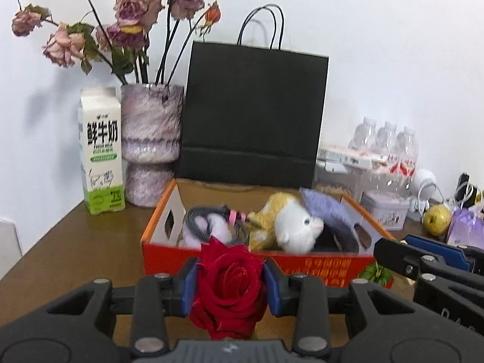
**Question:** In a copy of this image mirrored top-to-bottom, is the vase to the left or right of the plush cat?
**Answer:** left

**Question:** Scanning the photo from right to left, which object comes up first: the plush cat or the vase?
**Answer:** the plush cat

